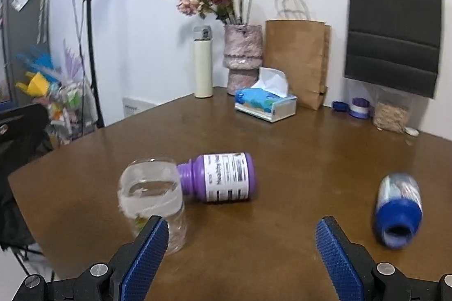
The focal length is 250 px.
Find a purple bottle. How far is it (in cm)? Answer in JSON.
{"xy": [210, 177], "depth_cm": 31.1}
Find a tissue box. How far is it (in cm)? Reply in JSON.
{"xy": [261, 103], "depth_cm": 60.7}
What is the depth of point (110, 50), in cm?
130.2
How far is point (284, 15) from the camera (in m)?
0.721
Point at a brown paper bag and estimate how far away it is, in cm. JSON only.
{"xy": [297, 46], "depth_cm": 69.1}
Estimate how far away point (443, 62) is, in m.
0.511
